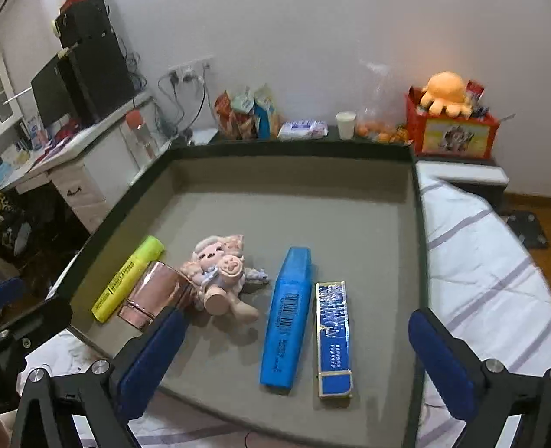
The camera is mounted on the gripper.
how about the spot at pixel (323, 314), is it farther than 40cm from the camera nope
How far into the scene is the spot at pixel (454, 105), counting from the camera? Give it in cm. I'd estimate 68.0cm.
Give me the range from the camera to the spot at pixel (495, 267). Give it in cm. Close to 16.6cm.
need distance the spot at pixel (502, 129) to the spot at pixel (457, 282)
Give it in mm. That's roughly 1170mm.
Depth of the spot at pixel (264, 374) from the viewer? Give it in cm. Depth: 14.8cm.
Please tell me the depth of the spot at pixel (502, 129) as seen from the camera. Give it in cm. Around 80.9cm.
